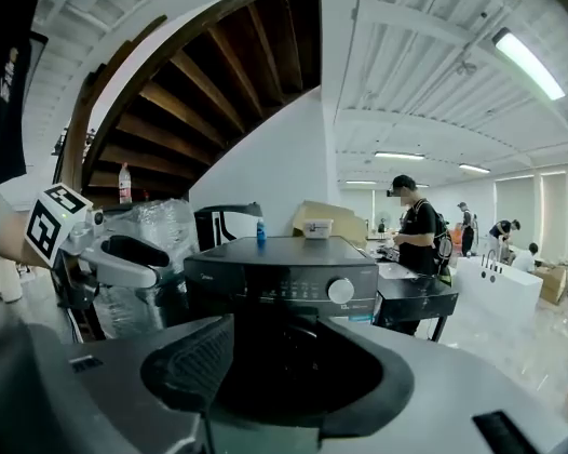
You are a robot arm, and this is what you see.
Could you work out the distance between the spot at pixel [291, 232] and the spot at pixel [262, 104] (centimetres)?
151.4 cm
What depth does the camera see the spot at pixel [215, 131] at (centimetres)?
148.8 cm
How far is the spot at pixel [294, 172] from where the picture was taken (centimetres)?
179.6 cm
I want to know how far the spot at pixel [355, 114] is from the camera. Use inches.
87.2 in
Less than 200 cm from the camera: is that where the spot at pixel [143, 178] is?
Yep
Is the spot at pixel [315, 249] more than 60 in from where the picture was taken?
Nope
